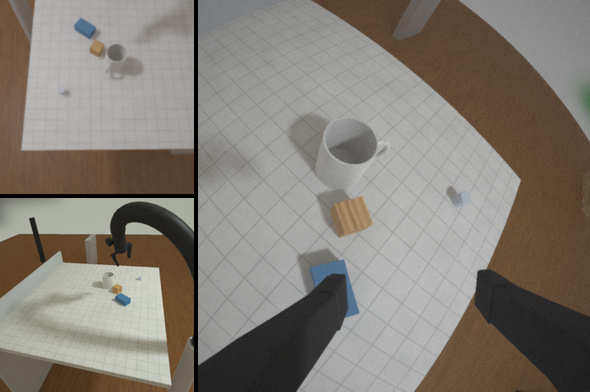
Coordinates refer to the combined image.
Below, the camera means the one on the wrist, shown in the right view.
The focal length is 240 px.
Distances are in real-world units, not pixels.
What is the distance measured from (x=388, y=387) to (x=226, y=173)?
45.3 cm

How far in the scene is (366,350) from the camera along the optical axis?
0.328 metres

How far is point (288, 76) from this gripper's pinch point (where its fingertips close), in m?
0.495

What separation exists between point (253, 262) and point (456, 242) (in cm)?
37.2

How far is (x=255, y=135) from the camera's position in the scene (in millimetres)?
365

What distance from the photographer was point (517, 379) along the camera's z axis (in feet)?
4.308

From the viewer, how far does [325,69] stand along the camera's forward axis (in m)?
0.471

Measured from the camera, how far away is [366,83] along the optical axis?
1.646 feet

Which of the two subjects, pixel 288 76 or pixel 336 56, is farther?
pixel 336 56

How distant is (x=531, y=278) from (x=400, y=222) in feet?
5.866

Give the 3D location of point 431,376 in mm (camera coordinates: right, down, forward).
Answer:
(227, 1058, 1110)

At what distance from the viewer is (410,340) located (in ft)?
1.182

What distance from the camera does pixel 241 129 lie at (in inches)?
14.04

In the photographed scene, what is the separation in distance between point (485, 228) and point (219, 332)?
1.792 ft

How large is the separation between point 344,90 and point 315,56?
4.93 inches

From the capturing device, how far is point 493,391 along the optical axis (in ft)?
3.968

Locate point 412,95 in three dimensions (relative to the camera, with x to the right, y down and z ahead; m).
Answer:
(0.046, -0.248, 0.548)

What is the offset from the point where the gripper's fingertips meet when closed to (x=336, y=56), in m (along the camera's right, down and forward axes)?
(-0.148, -0.390, 0.383)

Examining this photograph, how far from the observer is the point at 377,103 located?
495 millimetres

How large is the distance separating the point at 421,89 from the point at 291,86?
323 mm

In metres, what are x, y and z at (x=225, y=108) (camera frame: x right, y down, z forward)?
(-0.321, -0.168, 0.353)
